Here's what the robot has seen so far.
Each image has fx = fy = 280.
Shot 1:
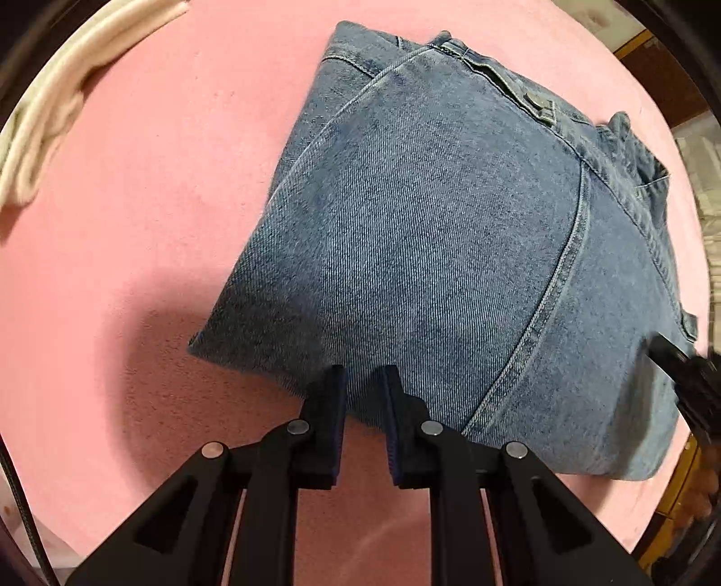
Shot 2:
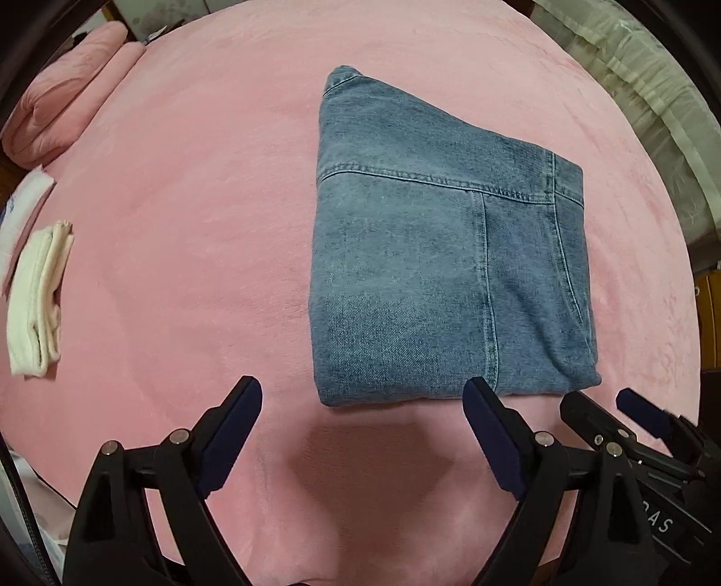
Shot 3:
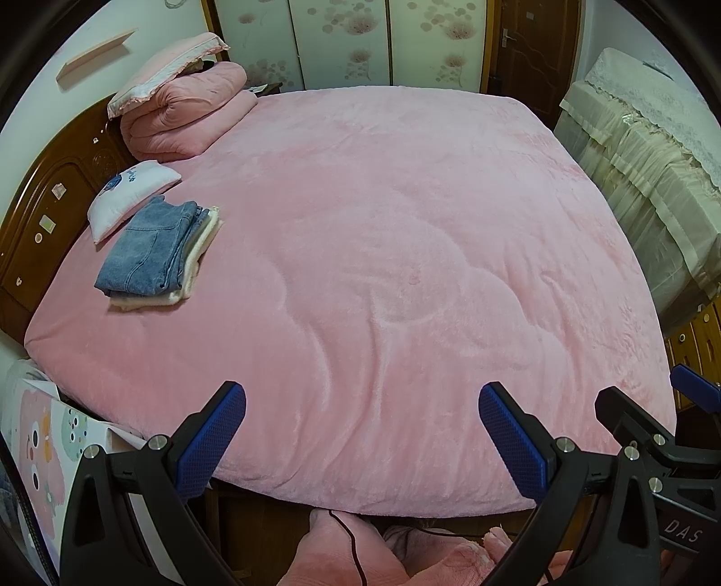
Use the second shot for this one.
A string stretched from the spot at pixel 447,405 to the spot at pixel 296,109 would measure 45.3 centimeters.
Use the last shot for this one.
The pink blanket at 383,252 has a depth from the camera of 52.2 centimeters.
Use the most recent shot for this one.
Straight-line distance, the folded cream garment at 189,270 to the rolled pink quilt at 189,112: 88.9 centimeters.
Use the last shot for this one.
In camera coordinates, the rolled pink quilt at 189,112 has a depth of 79.3 centimeters.
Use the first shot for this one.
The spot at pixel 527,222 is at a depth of 12.8 centimeters.
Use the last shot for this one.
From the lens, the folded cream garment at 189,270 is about 49.7 centimeters away.
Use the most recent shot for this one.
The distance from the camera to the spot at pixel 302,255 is 53.2 centimeters.
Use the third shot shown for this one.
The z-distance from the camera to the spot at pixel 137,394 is 40.1 centimeters.
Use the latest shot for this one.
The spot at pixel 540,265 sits 48.1 centimeters from the camera.
